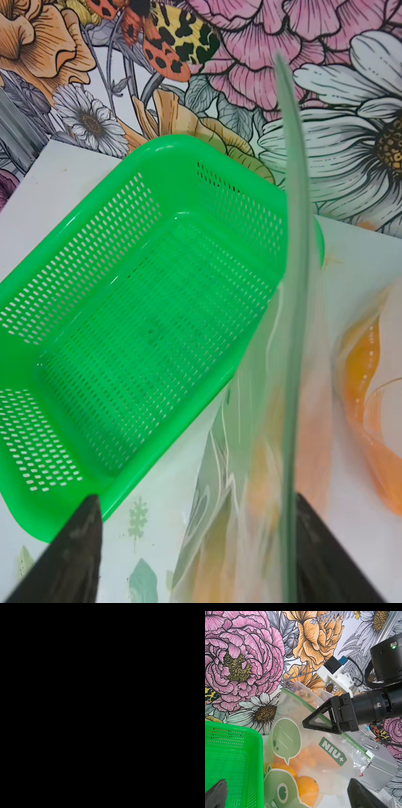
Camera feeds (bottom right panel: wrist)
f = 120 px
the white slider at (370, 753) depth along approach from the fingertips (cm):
13
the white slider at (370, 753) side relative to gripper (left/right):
right
